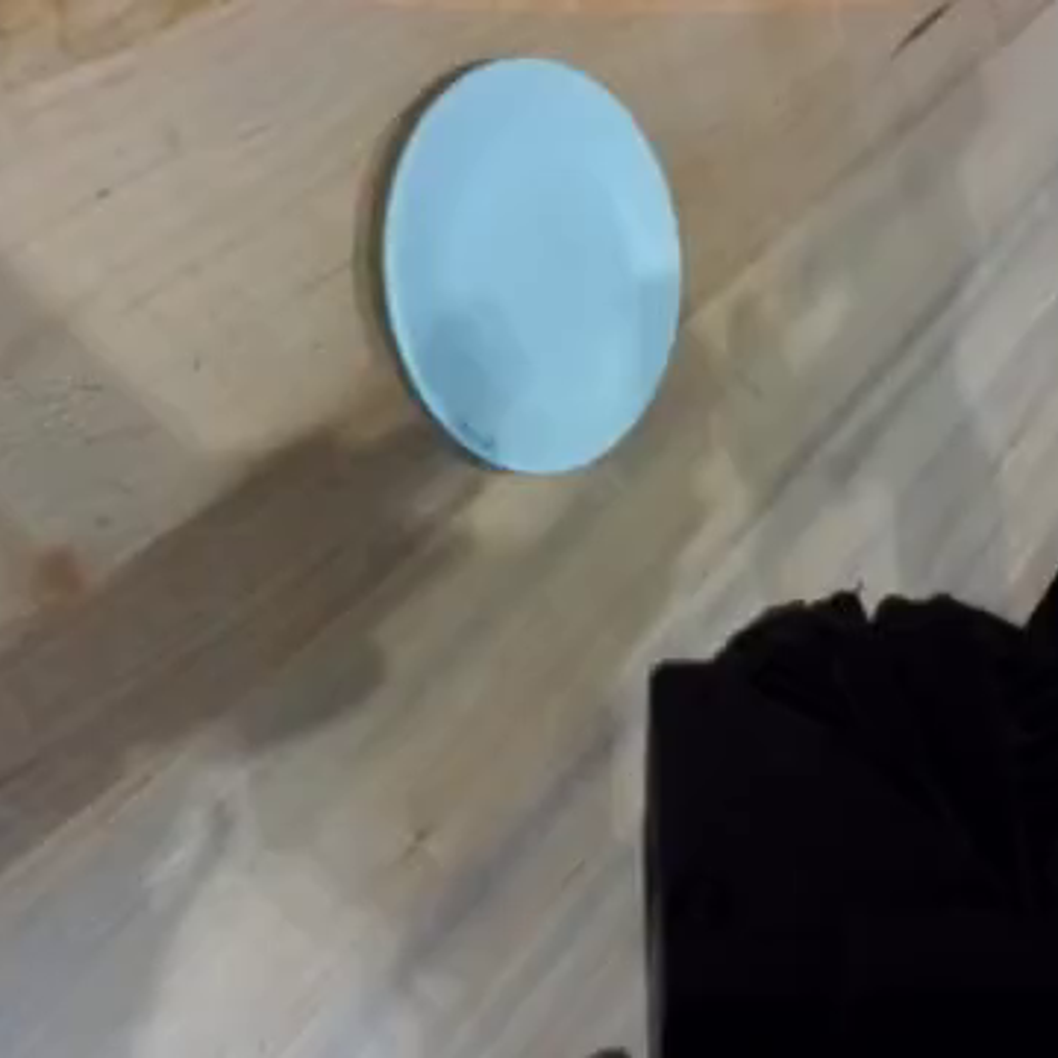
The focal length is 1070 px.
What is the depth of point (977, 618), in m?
0.177
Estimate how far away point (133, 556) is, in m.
0.236
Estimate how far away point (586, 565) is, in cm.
34.6
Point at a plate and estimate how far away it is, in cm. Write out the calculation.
Location: (530, 221)
Opposite edges: (531, 60), (531, 471)
Size in the image = 471 - 60 = 411 px
True size ≈ 11.3 cm
Distance = focal length * true size / size in the image = 1070 * 11.3 / 411 = 29.4 cm
